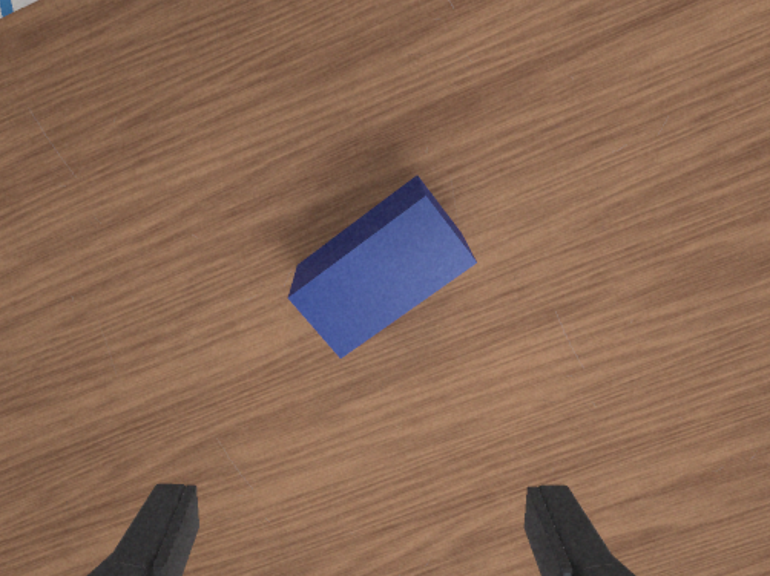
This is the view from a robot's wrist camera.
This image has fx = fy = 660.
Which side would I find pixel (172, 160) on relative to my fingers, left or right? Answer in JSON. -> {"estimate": "left"}
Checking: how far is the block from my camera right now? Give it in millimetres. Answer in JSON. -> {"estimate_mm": 240}
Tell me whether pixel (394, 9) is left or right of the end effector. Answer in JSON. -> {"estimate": "right"}
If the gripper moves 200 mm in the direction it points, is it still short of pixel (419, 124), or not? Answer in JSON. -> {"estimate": false}
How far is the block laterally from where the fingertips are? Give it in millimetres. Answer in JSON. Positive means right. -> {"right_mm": 7}
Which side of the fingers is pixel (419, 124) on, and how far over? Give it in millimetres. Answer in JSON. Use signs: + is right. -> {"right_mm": 23}
